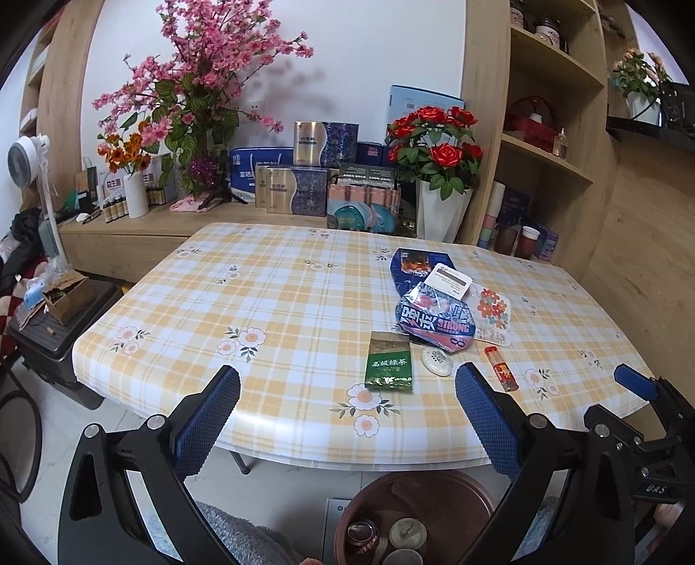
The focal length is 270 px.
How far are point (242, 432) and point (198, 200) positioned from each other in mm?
984

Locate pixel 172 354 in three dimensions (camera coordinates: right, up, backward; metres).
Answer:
(-0.233, -0.089, -0.298)

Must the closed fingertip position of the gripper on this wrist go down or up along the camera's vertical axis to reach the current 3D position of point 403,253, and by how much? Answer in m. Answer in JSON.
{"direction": "up", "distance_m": 0.109}

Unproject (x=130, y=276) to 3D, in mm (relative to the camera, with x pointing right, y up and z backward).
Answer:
(-915, 54, -863)

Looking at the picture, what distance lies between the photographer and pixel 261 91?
0.821m

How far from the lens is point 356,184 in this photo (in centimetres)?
79.3

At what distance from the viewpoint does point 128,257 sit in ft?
2.667

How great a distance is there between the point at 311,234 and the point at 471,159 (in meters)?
0.499

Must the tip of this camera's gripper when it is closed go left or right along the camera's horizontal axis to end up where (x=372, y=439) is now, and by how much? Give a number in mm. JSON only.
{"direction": "right", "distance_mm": 29}

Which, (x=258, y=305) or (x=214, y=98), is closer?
(x=258, y=305)

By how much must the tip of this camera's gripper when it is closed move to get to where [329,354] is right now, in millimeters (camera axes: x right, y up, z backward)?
(-21, -51, -209)

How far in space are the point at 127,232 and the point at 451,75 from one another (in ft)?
4.555

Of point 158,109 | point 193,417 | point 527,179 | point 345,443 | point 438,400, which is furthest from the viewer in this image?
point 527,179

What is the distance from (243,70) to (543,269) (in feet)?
4.300

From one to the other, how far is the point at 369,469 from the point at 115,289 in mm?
1046

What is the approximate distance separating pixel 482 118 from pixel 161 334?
0.947 metres

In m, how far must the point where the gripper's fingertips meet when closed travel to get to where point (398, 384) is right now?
0.184

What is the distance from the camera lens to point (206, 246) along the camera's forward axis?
0.574 metres

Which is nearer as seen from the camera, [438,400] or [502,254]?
[438,400]

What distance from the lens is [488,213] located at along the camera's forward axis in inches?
27.74

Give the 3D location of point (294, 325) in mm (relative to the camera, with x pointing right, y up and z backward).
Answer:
(-75, -53, -382)

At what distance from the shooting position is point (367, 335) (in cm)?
37.8

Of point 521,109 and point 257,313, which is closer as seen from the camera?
point 257,313

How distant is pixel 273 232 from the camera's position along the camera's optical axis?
669 millimetres

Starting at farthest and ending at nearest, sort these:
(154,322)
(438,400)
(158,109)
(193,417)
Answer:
(158,109)
(154,322)
(438,400)
(193,417)

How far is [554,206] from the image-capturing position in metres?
0.769

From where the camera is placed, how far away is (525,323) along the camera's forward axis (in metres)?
0.432
